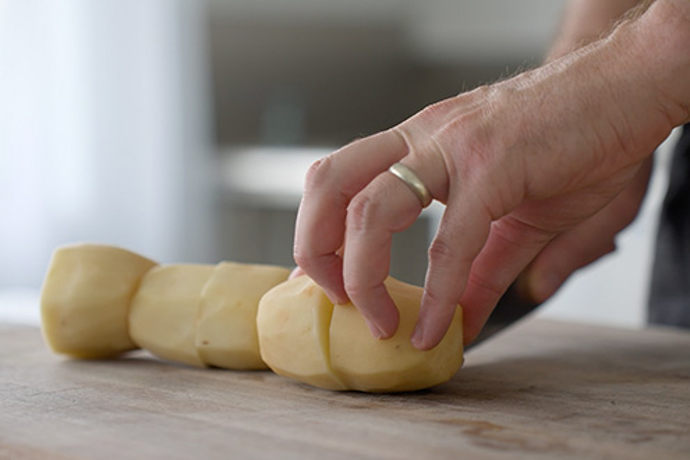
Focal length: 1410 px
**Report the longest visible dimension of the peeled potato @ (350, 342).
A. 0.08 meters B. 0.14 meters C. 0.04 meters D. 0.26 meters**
A

